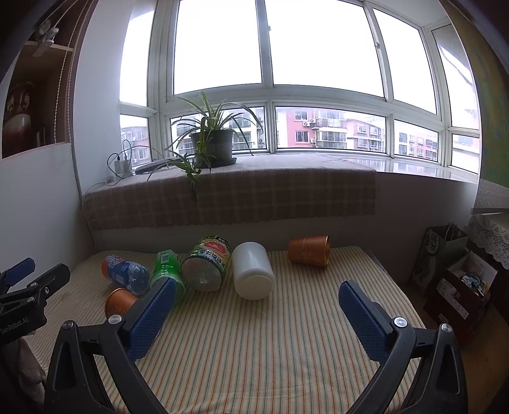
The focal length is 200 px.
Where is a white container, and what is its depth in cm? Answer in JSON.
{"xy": [253, 275], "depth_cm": 30.8}
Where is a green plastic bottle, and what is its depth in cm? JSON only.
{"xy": [167, 260], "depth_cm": 35.8}
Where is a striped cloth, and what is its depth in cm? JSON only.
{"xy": [289, 351], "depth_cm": 23.0}
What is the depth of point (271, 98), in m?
1.031
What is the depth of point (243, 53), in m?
0.914
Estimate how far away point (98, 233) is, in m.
0.527
